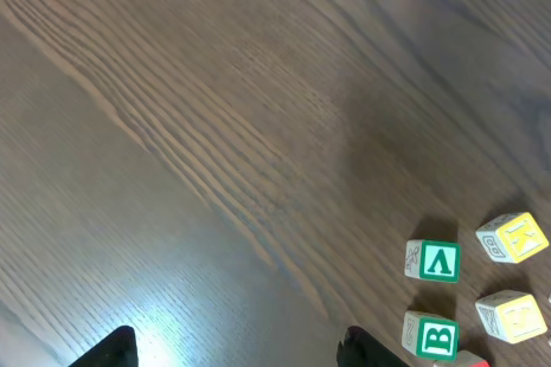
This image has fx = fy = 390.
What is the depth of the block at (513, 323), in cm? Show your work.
Real span ≈ 3.9 cm
Endpoints: (502, 292), (520, 341)
Span in pixels = sqrt((520 - 502)^2 + (341 - 292)^2) = 52 px
Depth = focal length * real span / span in pixels = 390 * 3.9 / 52 = 29.2 cm
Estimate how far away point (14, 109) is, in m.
0.361
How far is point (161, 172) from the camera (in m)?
0.346
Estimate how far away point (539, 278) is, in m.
0.318
